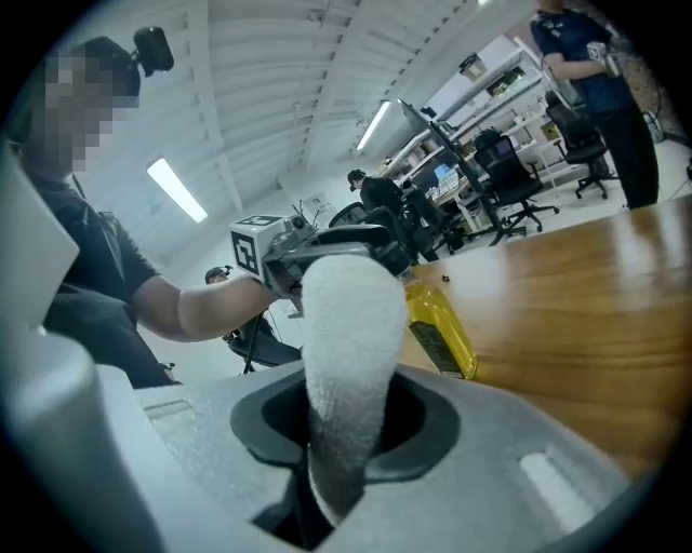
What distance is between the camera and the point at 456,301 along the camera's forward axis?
0.323 meters

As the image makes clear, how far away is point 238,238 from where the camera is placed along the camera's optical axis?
189mm

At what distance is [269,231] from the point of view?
191 mm

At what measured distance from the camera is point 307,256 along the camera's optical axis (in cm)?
16.3

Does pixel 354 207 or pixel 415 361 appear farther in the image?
pixel 354 207

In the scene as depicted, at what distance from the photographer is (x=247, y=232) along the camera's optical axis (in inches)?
6.99

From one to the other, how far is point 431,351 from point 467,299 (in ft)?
0.639

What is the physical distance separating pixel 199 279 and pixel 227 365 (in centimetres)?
153.0

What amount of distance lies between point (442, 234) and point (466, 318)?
2.379 m

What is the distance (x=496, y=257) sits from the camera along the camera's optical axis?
1.063ft

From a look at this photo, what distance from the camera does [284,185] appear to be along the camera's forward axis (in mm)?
2782

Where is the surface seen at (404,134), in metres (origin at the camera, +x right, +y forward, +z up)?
(1.352, 3.035, 3.427)

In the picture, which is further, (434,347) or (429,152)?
(429,152)

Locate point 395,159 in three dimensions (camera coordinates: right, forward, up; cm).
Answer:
(97.4, 288.1, 246.2)

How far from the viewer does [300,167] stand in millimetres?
2934

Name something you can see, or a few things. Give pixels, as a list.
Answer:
- cloth [347,347]

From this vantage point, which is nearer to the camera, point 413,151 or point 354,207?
point 354,207

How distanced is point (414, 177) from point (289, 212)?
2.430 meters
